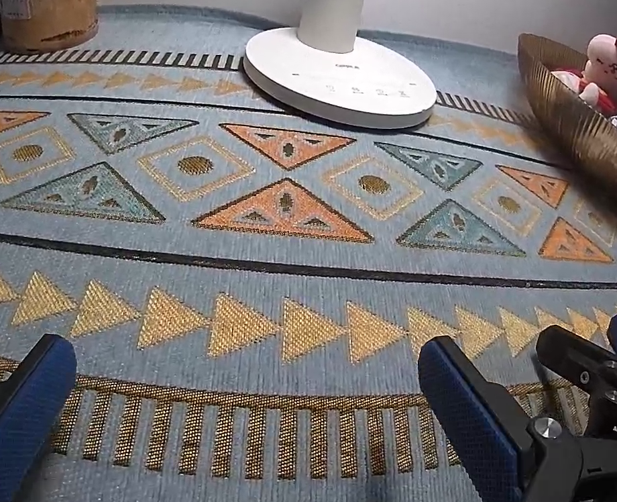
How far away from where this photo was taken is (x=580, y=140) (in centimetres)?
26.5

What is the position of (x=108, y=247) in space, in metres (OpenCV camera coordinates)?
(-0.085, 0.000, 0.163)

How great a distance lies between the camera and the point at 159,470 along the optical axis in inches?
4.40

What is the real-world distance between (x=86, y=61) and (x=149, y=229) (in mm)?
200

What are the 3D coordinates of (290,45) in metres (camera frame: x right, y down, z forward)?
(-0.011, -0.167, 0.308)

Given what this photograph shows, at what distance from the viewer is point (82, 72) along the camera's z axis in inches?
10.13

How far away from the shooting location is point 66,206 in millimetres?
172

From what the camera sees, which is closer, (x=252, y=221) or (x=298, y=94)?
(x=252, y=221)

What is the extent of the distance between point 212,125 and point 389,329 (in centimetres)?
16.0

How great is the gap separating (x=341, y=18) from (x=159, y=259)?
9.81 inches

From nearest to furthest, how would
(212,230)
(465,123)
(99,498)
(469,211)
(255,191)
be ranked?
(99,498) < (212,230) < (255,191) < (469,211) < (465,123)

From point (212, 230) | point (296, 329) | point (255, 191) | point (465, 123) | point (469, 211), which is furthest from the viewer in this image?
point (465, 123)

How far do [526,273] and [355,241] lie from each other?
10.5cm

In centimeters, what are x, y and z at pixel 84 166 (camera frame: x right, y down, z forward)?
(-11.8, -4.4, 19.2)

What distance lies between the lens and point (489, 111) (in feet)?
1.151

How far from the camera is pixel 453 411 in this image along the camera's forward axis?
0.096 meters

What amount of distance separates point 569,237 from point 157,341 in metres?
0.264

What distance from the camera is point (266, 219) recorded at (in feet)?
0.641

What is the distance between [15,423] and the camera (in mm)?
68

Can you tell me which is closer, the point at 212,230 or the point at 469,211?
the point at 212,230

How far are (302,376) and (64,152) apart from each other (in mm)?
174

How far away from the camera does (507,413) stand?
7.9 cm
